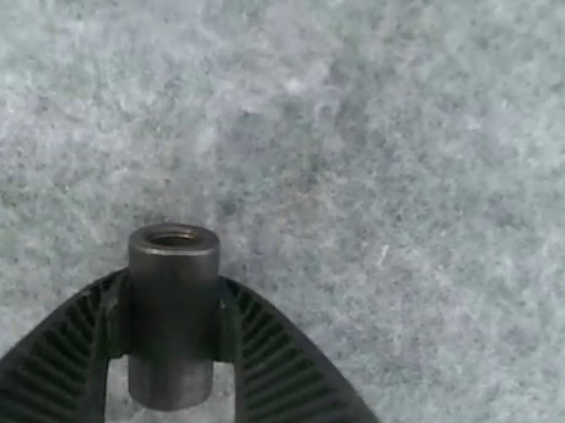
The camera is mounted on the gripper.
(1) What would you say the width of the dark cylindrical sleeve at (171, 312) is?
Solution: 0.7 inches.
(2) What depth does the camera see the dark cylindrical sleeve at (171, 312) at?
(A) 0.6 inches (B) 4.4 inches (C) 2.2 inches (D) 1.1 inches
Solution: (B) 4.4 inches
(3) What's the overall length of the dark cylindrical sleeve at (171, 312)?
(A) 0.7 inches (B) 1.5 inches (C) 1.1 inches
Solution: (B) 1.5 inches
